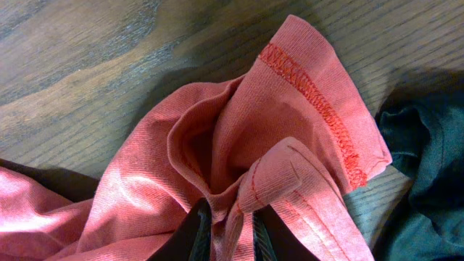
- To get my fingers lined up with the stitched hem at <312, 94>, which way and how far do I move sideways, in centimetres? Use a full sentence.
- The side-to-side move that centers the gripper on the stitched hem at <312, 94> is 3.4 centimetres right.
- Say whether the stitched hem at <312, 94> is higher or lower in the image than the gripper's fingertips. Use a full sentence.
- The stitched hem at <312, 94> is higher in the image.
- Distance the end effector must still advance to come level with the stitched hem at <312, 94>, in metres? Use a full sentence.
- Ignoring sideways offset, the stitched hem at <312, 94> is ahead of the fingertips along the gripper's axis by 0.024 metres.
